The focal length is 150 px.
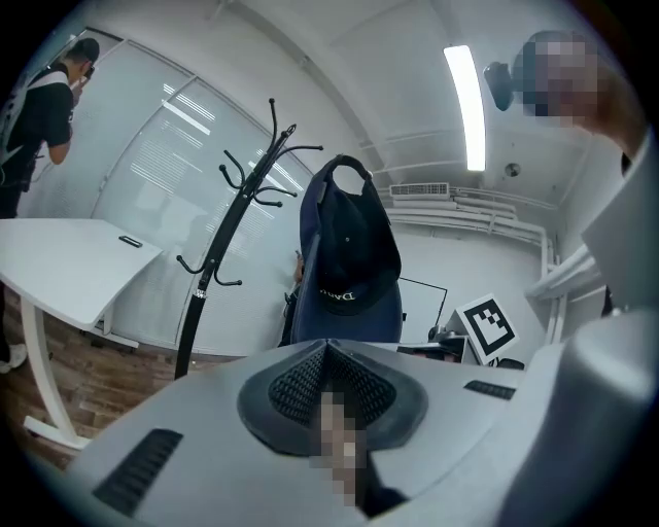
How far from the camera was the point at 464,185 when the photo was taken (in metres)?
1.69

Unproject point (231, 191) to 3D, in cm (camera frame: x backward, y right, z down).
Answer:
(-115.3, -85.9, -62.3)

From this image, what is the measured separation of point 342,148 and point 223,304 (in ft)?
7.75

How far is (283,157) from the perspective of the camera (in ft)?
4.53

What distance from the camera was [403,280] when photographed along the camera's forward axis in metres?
2.13

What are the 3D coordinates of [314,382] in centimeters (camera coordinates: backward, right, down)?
(-8.6, -1.0, 7.7)

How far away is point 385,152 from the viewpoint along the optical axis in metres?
1.88

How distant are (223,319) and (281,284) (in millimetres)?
698

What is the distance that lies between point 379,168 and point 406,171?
1.404ft

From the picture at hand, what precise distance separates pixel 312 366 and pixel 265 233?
1559 mm

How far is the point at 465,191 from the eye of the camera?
1.59 m

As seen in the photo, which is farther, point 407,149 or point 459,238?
point 459,238

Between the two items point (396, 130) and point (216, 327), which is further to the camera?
point (396, 130)

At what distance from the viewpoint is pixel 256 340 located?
1553mm

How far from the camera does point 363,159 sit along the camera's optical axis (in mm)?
2167

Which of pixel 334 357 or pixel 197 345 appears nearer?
pixel 334 357

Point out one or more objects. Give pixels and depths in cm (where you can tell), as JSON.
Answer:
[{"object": "cap", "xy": [350, 247]}, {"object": "coat rack", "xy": [232, 222], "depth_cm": 42.2}]

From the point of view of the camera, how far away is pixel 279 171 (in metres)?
1.40
